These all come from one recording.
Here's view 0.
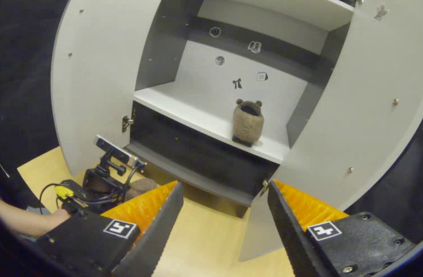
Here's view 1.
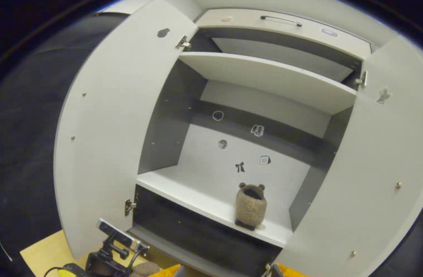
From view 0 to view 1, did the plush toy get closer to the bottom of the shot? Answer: yes
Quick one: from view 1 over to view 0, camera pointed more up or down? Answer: down
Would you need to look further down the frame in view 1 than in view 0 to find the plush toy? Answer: yes
